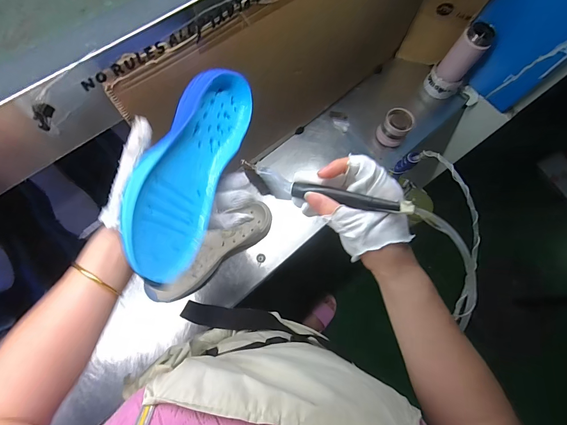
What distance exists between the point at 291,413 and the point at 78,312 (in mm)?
232

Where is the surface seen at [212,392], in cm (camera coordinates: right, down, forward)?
(-5.4, 13.8, 24.3)

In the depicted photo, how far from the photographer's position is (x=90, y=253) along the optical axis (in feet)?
1.11

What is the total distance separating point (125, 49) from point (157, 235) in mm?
188

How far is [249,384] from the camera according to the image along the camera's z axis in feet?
0.82

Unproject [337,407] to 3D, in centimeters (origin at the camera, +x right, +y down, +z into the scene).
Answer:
(3.9, 14.3, 23.3)

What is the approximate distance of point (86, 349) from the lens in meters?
0.33

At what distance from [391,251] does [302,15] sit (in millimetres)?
386

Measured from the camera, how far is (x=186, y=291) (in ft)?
2.02

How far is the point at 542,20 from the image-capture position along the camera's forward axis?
0.66 meters

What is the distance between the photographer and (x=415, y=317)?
31.7cm

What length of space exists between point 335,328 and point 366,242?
1154mm

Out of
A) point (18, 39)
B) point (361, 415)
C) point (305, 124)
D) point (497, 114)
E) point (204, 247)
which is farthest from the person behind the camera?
point (497, 114)

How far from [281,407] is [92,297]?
0.22 m

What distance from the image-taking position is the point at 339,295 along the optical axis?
4.394 ft

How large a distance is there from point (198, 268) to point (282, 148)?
0.34 m

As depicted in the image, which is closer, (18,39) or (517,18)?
(18,39)

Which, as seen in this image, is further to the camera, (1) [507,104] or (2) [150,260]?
(1) [507,104]

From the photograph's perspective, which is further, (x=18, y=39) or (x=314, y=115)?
(x=314, y=115)

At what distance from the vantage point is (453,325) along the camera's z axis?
308 mm

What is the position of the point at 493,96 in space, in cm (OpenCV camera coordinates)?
(54.3, -30.0, 82.1)

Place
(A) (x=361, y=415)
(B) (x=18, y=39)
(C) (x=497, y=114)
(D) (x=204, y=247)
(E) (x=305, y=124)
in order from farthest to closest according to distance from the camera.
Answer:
(C) (x=497, y=114) → (E) (x=305, y=124) → (D) (x=204, y=247) → (B) (x=18, y=39) → (A) (x=361, y=415)

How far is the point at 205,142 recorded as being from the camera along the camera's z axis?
0.38 m
